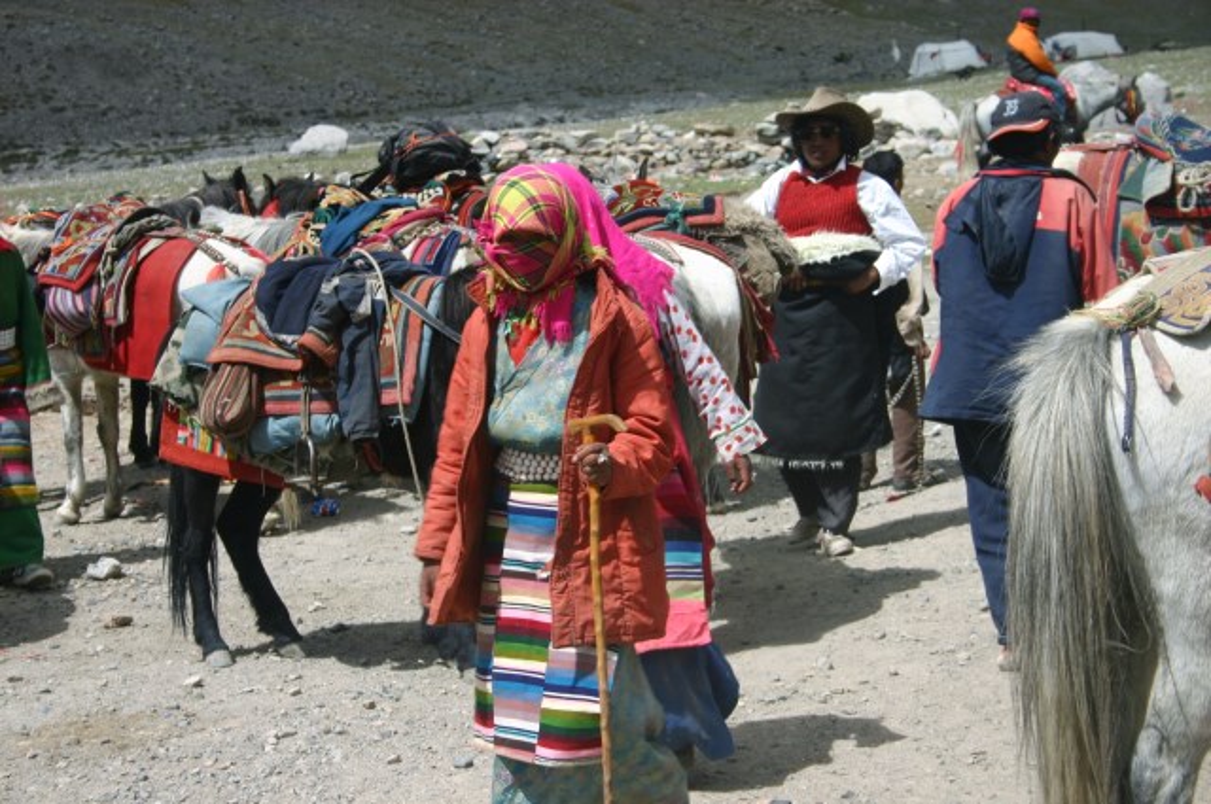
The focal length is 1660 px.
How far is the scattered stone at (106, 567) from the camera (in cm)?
729.3
